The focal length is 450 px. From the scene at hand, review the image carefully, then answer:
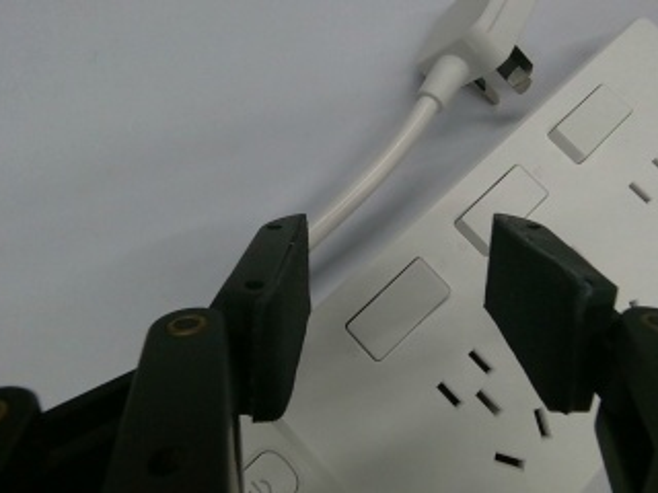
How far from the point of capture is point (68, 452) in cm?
6.5

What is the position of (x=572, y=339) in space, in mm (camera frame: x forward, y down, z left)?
(72, 16, -41)

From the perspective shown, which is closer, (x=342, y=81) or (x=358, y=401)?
(x=358, y=401)

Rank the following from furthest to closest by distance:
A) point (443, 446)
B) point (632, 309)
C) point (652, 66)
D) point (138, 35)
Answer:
point (138, 35)
point (652, 66)
point (443, 446)
point (632, 309)

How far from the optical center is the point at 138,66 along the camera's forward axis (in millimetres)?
173

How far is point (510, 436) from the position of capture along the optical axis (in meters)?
0.117

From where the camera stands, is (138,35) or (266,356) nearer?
(266,356)

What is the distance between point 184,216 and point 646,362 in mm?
140

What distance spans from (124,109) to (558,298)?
15.9 cm

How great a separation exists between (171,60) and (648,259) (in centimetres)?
17.9

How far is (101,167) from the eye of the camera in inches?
6.46

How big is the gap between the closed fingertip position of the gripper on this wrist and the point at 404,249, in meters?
0.019

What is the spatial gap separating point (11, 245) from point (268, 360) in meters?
0.127

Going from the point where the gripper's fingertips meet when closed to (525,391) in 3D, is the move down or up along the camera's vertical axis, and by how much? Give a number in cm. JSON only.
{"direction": "down", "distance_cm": 3.8}

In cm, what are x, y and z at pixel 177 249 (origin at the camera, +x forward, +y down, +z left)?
(15.7, 0.1, 5.1)

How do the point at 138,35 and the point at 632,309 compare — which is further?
the point at 138,35

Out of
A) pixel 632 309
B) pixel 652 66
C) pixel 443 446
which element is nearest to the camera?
pixel 632 309

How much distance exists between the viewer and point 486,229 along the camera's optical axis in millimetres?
129

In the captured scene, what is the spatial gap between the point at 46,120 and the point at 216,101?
60mm

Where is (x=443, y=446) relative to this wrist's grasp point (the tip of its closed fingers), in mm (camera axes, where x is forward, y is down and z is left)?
(6, 52, -10)

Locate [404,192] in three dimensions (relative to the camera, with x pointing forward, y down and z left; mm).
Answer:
(160, -20, -27)

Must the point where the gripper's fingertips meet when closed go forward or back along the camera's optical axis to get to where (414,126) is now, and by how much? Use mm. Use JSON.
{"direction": "forward", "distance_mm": 29}

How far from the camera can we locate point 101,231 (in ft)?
0.521

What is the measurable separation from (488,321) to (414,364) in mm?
25

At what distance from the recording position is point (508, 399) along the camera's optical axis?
0.389 feet

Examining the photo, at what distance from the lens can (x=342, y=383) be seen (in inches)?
4.75

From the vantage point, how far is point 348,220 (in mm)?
158
